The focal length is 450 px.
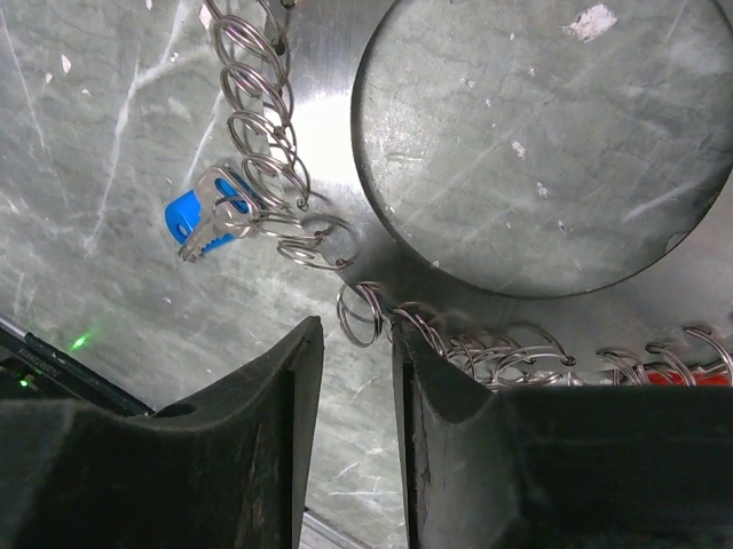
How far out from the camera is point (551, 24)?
9.3 cm

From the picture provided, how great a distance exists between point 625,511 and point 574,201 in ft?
0.310

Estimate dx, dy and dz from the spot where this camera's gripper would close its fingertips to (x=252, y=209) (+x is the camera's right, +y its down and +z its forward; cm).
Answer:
(-3.8, -3.7, 0.1)

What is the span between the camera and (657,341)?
122mm

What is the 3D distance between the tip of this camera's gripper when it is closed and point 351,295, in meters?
0.014

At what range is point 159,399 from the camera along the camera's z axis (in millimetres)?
276

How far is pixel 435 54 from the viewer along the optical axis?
10.5cm

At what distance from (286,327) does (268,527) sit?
0.112 m

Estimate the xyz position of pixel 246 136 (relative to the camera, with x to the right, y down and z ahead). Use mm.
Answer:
(-40, -42, 140)

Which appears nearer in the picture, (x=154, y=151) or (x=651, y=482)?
(x=651, y=482)

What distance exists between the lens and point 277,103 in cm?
12.9

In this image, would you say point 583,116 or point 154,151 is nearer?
point 583,116

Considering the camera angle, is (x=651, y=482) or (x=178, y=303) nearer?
(x=651, y=482)

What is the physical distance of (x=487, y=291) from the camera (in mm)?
136

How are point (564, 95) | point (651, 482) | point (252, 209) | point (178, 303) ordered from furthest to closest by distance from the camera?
point (178, 303)
point (252, 209)
point (564, 95)
point (651, 482)

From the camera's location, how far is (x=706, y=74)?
0.287 feet

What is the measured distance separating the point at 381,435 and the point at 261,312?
0.076 metres

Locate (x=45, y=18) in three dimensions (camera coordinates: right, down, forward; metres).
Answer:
(-0.108, -0.083, 0.146)

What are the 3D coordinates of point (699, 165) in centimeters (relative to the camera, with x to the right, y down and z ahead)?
(7.0, -2.3, 9.6)

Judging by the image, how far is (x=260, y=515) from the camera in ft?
0.218

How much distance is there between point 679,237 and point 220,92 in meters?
0.131

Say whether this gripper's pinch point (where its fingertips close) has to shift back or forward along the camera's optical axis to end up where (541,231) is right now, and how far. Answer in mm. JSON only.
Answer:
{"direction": "back", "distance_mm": 31}

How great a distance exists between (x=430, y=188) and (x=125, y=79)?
4.23 inches

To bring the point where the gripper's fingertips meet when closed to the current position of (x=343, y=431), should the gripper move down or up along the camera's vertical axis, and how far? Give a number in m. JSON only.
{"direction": "down", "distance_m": 0.059}

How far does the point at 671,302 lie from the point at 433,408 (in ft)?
0.265

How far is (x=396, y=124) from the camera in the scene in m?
0.118

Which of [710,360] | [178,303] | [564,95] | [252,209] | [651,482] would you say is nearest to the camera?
[651,482]
